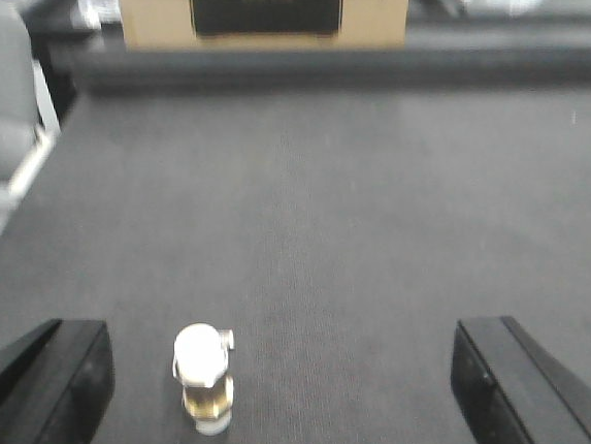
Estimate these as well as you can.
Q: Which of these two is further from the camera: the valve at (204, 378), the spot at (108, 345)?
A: valve at (204, 378)
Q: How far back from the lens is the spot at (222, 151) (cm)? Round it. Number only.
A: 75
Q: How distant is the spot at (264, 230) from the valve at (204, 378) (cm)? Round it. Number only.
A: 27
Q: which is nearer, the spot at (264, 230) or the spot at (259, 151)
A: spot at (264, 230)
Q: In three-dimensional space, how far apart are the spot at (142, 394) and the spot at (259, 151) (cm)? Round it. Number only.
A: 41
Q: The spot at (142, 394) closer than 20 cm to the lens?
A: No
